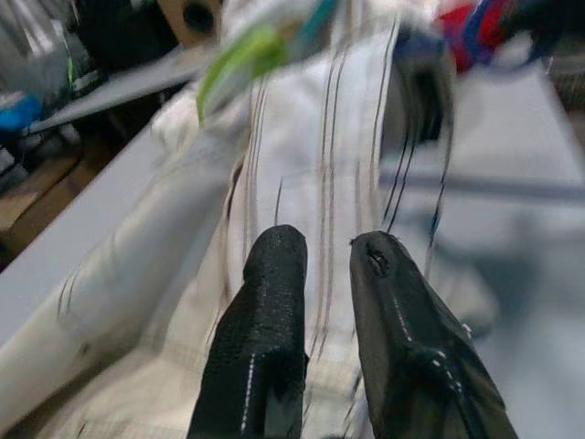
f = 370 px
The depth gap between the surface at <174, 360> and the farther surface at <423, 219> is 5.6 centimeters.
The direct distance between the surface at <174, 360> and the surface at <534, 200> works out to 28.4 centimeters.
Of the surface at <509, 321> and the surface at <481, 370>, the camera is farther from the surface at <509, 321>.
